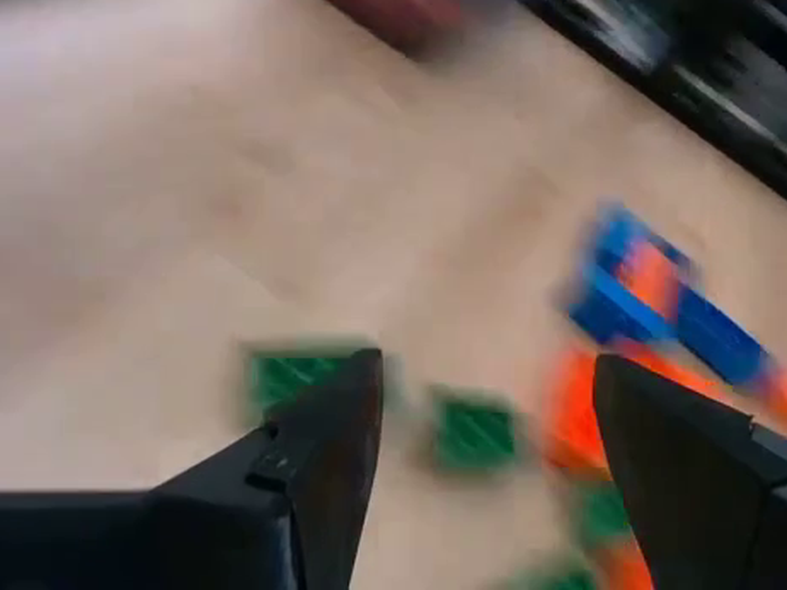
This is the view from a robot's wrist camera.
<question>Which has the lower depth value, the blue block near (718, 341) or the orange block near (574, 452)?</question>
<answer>the orange block</answer>
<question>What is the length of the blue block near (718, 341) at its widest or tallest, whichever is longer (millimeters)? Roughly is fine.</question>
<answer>around 70 mm</answer>
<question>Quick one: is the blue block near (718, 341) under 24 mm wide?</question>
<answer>no</answer>
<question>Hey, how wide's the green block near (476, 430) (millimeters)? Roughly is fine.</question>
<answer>around 38 mm</answer>
